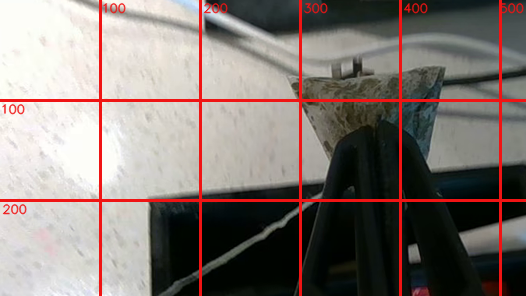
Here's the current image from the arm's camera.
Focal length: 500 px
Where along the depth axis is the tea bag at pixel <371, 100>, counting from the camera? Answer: 0.129 m.
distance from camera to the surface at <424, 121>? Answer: 0.134 m.
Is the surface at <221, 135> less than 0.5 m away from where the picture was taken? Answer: Yes.
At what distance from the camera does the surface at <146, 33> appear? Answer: 0.374 m.
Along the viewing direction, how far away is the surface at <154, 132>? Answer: 0.328 m.
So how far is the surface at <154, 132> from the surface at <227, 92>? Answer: 0.055 m.
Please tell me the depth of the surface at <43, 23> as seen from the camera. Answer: 0.376 m.
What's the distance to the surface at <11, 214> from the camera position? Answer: 0.296 m.
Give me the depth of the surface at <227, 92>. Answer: 0.347 m.
